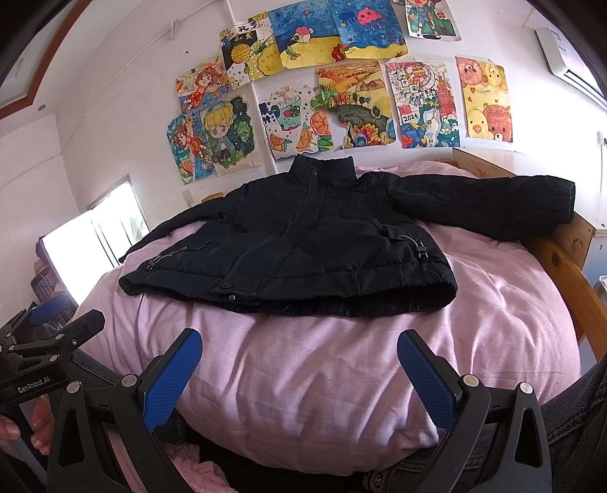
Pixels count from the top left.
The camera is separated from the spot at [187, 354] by 90 mm.
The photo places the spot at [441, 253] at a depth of 204 mm.
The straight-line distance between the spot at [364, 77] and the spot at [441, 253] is 785 mm.
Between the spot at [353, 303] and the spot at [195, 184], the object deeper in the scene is the spot at [195, 184].
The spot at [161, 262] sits 319 mm from the camera.
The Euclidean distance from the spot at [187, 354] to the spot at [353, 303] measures 169 mm.
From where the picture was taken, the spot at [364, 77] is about 626 mm away.
